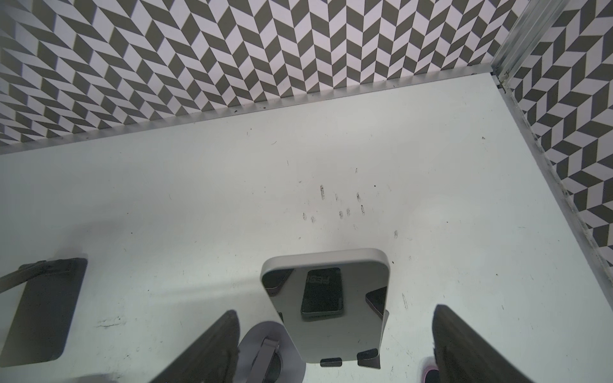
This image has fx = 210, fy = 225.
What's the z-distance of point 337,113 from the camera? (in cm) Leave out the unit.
36.1
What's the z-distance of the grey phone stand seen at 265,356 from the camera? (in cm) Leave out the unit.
23.1
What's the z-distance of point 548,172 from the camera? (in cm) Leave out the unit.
33.5
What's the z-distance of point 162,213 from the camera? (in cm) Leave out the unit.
31.8
